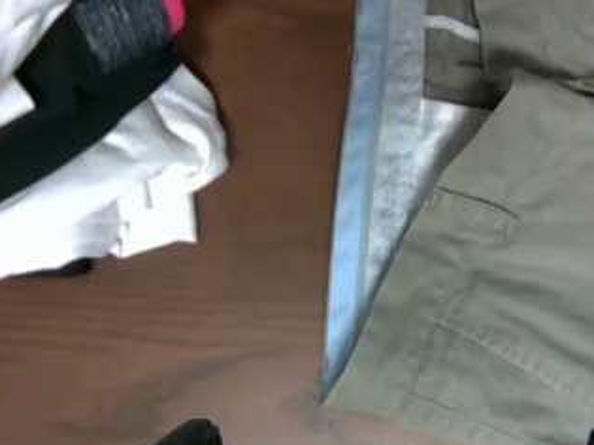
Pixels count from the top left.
Would the spot at (200, 442) be more than 0.22 m from the camera in this shot? Return a boolean.
False
The spot at (31, 6) is it farther from camera than the spot at (525, 234)? Return a boolean.
False
I'd like the distance from the camera to the spot at (215, 16). Reply in plain English.
The distance between the lens and the spot at (215, 16) is 0.361 m.
Estimate the true distance between the spot at (200, 442) and the spot at (138, 263). Reply in plain English.
Straight-line distance, the spot at (200, 442) to the spot at (138, 263): 0.274 m.
Depth to the spot at (99, 208), please. Reply in plain English.
The camera sees the spot at (99, 208) at a depth of 0.312 m.
What is the distance between the camera and the spot at (138, 263)? Reply in plain English.
The estimated depth of the spot at (138, 263) from the camera is 0.353 m.
Quick one: depth of the spot at (327, 36)? Reply in plain English.
Measured from the camera, the spot at (327, 36) is 0.355 m away.
